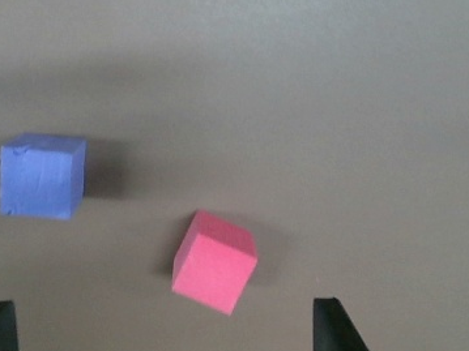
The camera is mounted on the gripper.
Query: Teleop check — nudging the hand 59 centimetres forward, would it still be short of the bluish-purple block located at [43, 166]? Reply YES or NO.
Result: NO
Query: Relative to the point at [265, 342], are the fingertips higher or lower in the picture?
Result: higher
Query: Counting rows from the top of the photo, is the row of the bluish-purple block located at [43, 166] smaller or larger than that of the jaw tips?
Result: smaller
